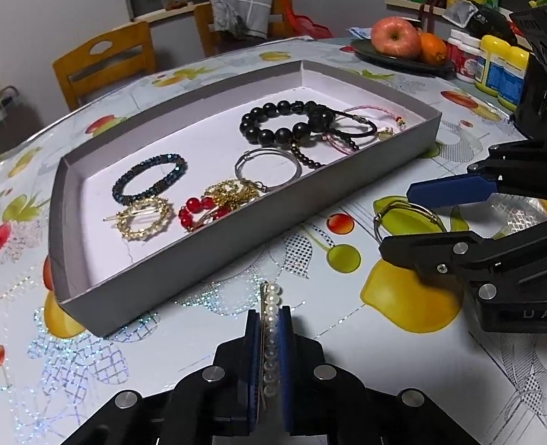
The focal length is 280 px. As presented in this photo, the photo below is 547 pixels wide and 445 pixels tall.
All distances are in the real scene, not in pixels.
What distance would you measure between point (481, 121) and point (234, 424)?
0.395 metres

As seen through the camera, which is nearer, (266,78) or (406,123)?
(406,123)

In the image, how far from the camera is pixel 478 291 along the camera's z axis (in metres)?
0.079

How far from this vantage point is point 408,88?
1.117 ft

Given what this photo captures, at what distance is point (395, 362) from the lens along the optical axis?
10.7cm

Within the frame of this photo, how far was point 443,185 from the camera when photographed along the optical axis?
14.9 centimetres

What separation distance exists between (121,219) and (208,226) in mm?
98

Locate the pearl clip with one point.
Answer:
(271, 331)

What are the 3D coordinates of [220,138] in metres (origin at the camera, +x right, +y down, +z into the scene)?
(-0.048, -0.077, 0.250)

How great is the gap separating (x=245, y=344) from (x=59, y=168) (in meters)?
0.233

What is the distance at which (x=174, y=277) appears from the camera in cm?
13.1

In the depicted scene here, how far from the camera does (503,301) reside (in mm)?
67

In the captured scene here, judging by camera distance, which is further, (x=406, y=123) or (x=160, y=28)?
(x=160, y=28)

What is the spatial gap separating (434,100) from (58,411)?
18.68 inches

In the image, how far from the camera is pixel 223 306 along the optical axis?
0.446ft

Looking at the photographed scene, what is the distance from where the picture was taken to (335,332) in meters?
0.121

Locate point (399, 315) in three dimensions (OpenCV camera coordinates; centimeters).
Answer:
(6.1, 4.4, 12.2)

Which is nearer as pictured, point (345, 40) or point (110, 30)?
point (345, 40)
